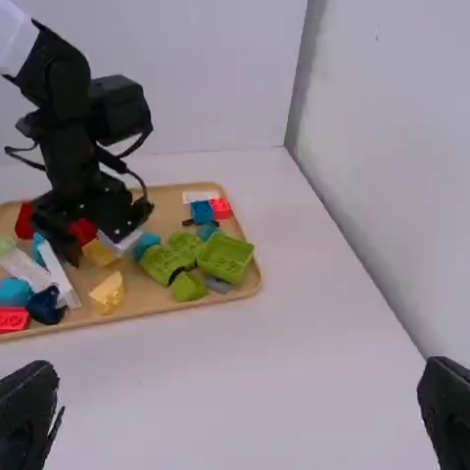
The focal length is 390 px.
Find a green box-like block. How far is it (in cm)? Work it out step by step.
Pixel: (224, 257)
Edge pixels: (203, 247), (247, 266)
Size in pixels = √((247 - 203)² + (266 - 247)²) = 48 px
Physical size ≈ 6.7 cm
Depth = focal length × physical size / size in pixels = 390 × 6.7 / 48 = 54.4 cm
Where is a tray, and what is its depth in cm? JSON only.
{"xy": [146, 298], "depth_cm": 51.2}
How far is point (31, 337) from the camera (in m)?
0.458
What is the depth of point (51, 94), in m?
0.356
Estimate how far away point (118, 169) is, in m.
0.477
